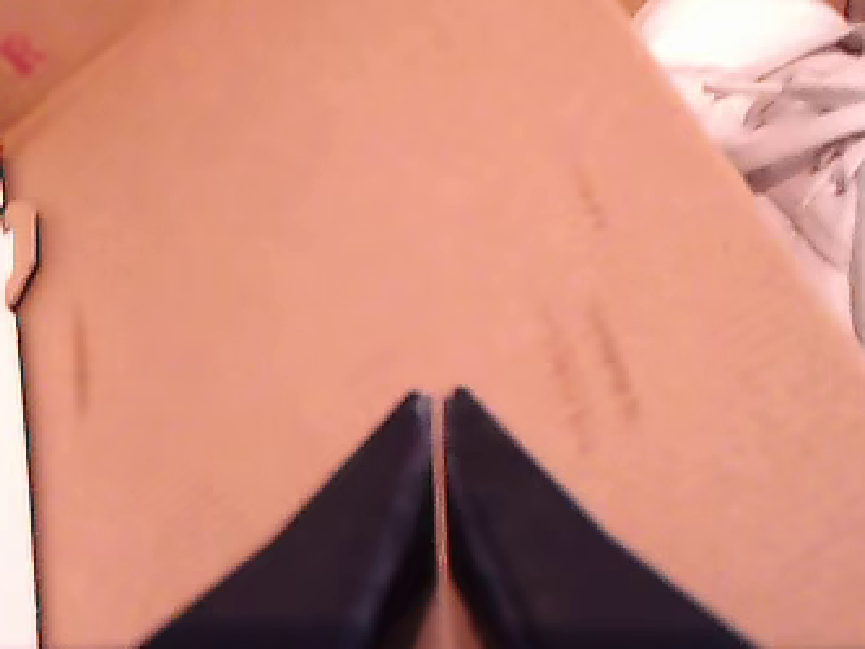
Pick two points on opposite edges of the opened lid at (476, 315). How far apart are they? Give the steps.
True size ≈ 18.9 cm
Edge pixels: (43, 612), (716, 151)
Size in pixels = √((716 - 43)² + (612 - 151)²) = 816 px
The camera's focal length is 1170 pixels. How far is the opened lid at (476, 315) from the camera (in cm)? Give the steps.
Depth = focal length · true size / size in pixels = 1170 · 18.9 / 816 = 27.1 cm
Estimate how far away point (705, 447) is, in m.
0.207
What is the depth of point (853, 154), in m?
0.254
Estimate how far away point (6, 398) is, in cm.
31.8
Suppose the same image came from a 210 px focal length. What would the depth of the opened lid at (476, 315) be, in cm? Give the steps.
Depth = focal length · true size / size in pixels = 210 · 18.9 / 816 = 4.9 cm
